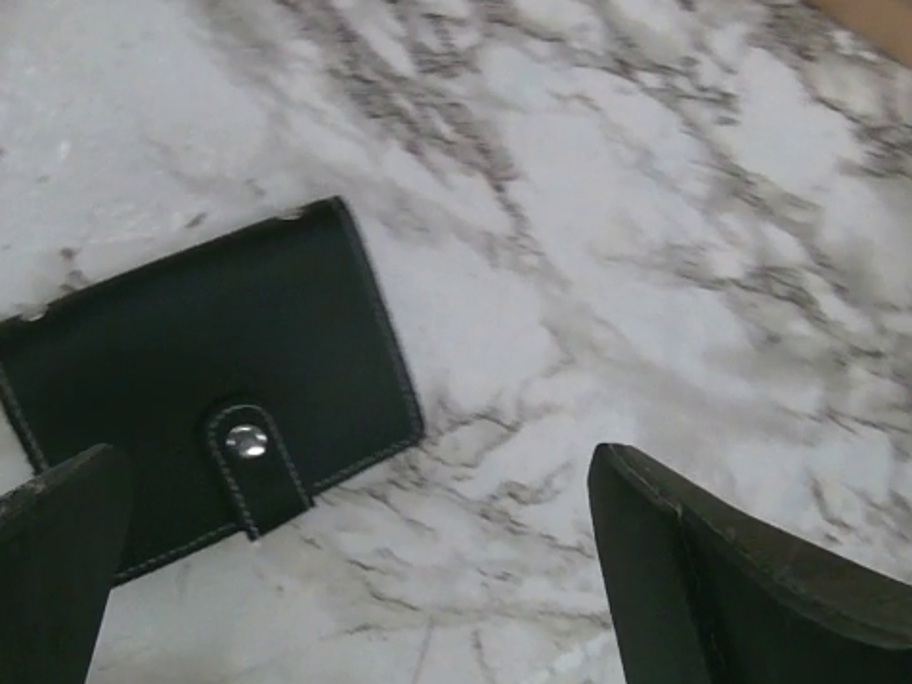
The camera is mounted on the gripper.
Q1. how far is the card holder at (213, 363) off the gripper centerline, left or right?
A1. 4.4 centimeters to the left

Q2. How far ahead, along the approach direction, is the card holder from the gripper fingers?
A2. 6.2 centimeters

